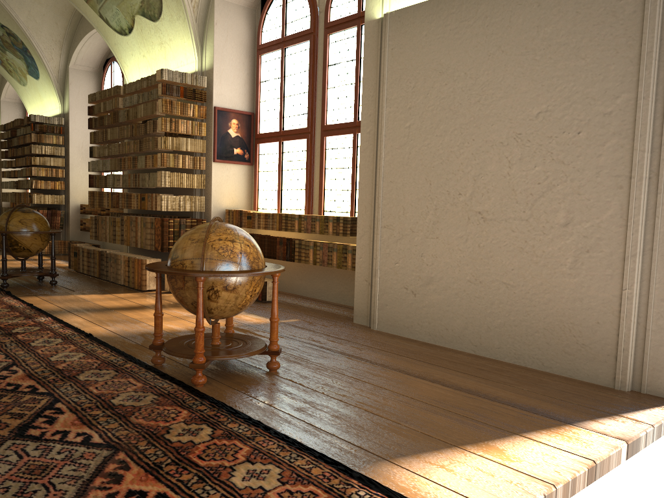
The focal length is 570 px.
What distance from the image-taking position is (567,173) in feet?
18.0

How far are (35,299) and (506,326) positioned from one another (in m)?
6.96

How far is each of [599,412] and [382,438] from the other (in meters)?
1.91

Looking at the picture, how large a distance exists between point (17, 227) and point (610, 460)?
9.68 metres

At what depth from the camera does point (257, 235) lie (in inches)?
392

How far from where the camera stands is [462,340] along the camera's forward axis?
6.46 meters

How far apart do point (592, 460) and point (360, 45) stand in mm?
6946

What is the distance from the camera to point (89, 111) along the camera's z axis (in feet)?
40.7

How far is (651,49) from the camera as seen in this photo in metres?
4.92

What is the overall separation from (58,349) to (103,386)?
146cm

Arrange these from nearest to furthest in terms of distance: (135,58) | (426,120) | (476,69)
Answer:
(476,69) < (426,120) < (135,58)

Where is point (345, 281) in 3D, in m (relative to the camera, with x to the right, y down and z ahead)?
(0.23, 0.34, 9.30)

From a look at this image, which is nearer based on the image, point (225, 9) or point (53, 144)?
point (225, 9)

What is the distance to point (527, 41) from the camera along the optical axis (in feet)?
18.9

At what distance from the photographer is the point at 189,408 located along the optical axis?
4297 millimetres

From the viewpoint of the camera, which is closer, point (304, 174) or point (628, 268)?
point (628, 268)

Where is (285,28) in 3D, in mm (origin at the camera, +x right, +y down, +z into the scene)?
(-824, -4127, 10214)

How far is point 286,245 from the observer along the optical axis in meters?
9.37

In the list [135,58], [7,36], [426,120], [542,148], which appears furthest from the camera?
[7,36]

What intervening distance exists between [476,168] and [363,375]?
2.58m

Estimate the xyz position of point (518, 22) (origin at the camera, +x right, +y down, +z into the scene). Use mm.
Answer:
(1888, -2411, 5822)

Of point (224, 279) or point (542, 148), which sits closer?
point (224, 279)

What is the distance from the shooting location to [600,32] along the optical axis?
17.1ft
